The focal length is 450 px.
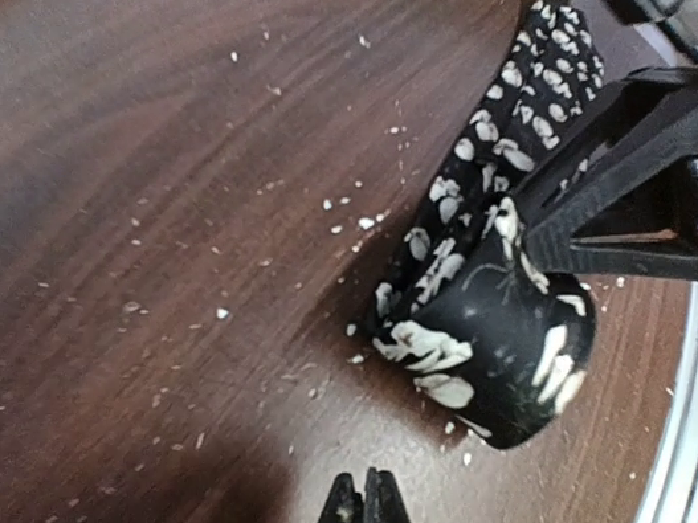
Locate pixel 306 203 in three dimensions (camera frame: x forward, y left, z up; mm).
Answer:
(156, 15, 21)

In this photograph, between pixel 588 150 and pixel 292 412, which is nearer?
pixel 292 412

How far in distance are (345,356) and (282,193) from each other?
0.060m

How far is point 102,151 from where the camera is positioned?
0.136 m

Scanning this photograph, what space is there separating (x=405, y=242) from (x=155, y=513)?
12.3 centimetres

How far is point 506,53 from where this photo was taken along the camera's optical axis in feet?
0.802

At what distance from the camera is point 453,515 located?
13.1 cm

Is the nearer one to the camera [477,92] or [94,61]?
[94,61]

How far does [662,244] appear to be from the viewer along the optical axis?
0.126 meters

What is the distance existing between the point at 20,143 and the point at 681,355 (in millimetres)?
333

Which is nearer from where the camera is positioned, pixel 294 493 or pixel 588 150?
pixel 294 493

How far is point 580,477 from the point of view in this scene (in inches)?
6.02

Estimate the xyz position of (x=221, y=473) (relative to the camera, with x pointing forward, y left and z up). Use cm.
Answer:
(11.4, 3.6, -6.0)

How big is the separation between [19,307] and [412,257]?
13.5 centimetres

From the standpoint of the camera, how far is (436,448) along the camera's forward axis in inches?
5.45

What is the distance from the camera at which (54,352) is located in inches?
4.28

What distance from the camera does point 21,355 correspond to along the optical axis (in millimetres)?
104
